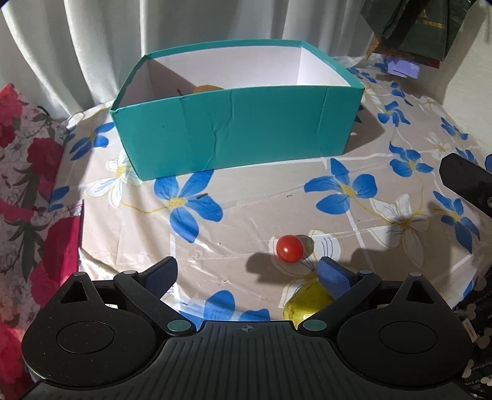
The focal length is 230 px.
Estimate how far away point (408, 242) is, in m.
0.224
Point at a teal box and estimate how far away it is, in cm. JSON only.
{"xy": [277, 100], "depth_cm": 21.9}
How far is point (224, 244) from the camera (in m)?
0.229
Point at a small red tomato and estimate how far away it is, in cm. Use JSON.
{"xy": [289, 246], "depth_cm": 20.5}
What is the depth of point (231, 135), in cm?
24.6
